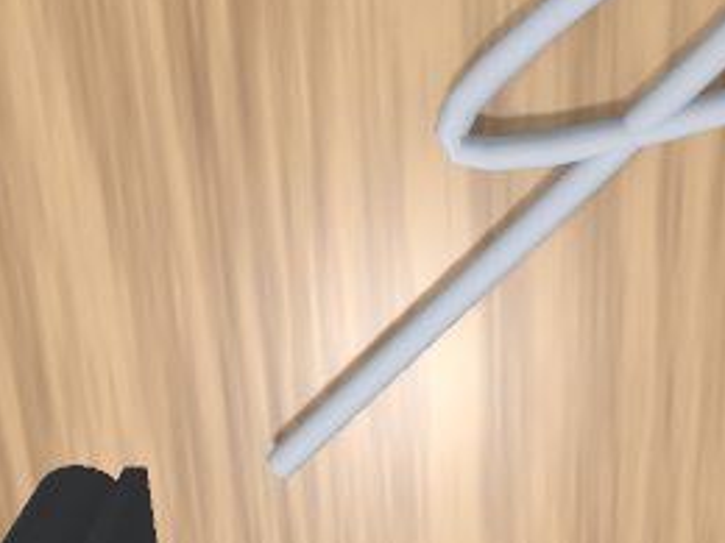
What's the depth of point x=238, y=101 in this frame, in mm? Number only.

255

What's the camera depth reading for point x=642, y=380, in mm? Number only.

269

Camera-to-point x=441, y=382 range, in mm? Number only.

276

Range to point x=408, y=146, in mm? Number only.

253

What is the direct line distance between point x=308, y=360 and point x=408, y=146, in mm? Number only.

54

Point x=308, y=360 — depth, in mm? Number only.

279

